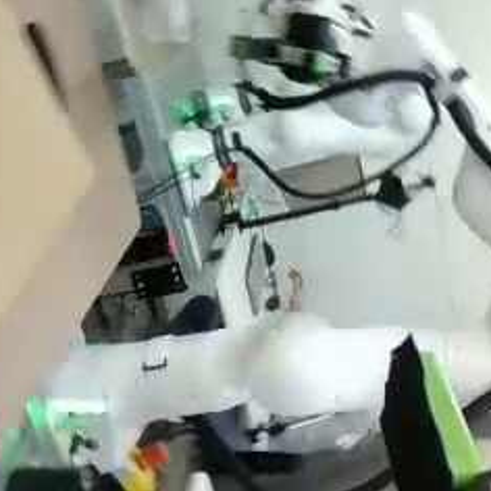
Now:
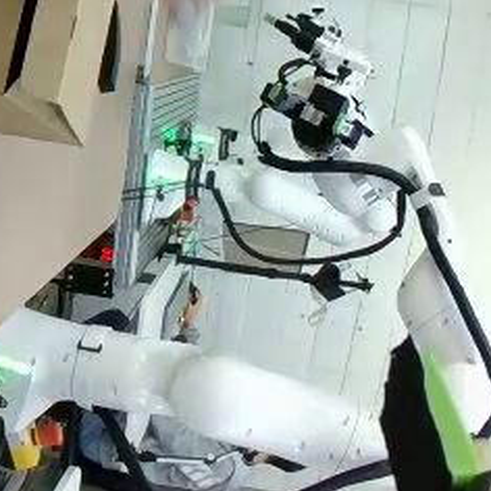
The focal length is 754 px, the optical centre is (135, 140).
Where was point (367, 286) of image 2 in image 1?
[431, 183]
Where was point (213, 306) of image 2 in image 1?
[295, 256]
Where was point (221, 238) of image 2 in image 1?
[275, 189]
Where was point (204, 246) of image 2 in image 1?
[264, 202]
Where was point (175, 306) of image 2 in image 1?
[256, 272]
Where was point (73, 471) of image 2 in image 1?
[196, 477]
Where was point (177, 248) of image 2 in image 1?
[236, 216]
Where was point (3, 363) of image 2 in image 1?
[78, 408]
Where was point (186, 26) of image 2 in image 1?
[155, 3]
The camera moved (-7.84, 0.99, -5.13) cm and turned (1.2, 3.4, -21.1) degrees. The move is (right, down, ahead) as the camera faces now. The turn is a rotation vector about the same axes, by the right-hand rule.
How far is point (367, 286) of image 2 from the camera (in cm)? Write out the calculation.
Match in image 1: (431, 183)
Lens distortion: too large to triangulate
Depth ~ 245.1 cm
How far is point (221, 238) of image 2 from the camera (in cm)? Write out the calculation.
Match in image 1: (275, 189)
Lens distortion: small
With the camera's turn undone = (275, 189) rotated by (-1.2, -3.4, 21.1) degrees = (201, 243)
Shift in x = 201 - 221 = -20 px
Pixels from centre = 201 - 135 = 66 px
Depth = (focal length * move right - pixels from centre * move ahead) / shift = (754 * (-7.84) - 66 * (-5.13)) / (-20) = (-5911.36 - (-338.58)) / (-20) = -5572.78 / (-20) = 278.6 cm
